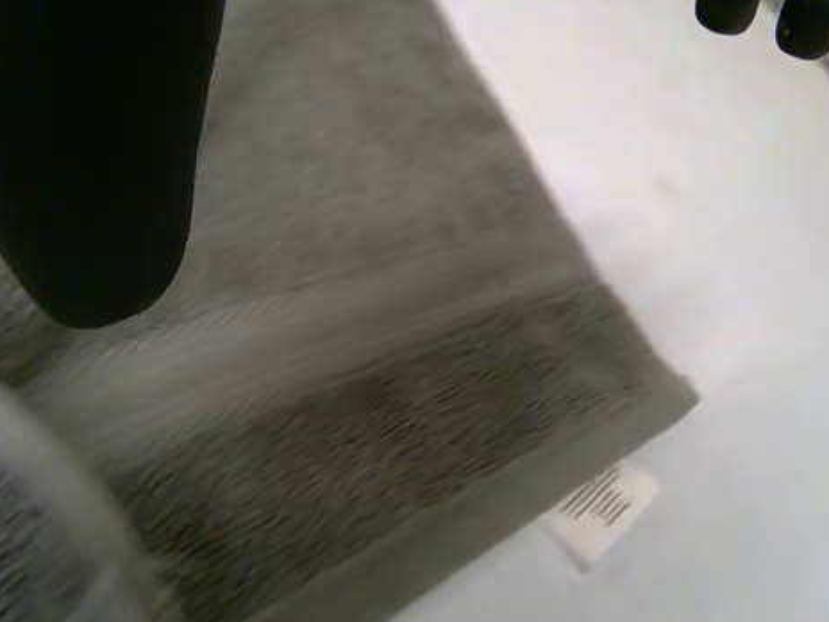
Is the small white label at (594, 517)'s width under 10 millimetres?
[A] No
[B] Yes
=> [A]
How far off is the small white label at (594, 517) from whoever took this picture?
[A] 255 millimetres
[B] 836 millimetres
[C] 563 millimetres
[D] 379 millimetres
=> [A]
